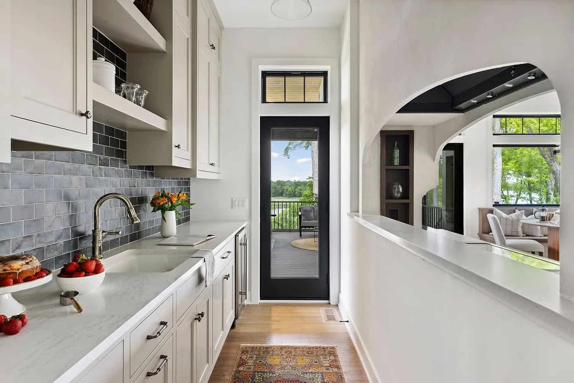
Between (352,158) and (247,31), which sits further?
(247,31)

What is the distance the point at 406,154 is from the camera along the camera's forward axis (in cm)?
271

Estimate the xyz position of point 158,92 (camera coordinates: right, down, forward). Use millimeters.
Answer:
(-827, -634, 2066)

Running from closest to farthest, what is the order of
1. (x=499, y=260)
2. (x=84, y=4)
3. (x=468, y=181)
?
(x=499, y=260) → (x=84, y=4) → (x=468, y=181)

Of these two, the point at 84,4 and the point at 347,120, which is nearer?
the point at 84,4

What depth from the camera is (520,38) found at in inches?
31.9

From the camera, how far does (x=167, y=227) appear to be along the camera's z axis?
237 cm

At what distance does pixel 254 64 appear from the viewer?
3.50m

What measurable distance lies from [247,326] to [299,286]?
32.5 inches

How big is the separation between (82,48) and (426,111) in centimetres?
172

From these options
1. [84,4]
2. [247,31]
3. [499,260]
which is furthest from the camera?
[247,31]

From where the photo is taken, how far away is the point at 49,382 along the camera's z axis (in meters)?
0.62

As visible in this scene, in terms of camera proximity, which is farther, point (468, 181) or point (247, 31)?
point (247, 31)

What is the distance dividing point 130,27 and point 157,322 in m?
1.48

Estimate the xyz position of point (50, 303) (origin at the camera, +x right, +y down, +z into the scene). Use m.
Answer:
(-0.76, 0.36, 1.04)

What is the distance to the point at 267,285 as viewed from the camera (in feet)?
11.8

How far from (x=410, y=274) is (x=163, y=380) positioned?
1108 mm

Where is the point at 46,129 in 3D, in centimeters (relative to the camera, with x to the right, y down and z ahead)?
(-75, -19, 101)

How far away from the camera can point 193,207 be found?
3527mm

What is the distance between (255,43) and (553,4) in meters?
3.20

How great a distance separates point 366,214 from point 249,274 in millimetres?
1561

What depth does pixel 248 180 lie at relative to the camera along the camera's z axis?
3.53 metres

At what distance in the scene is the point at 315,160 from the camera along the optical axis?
3596 millimetres
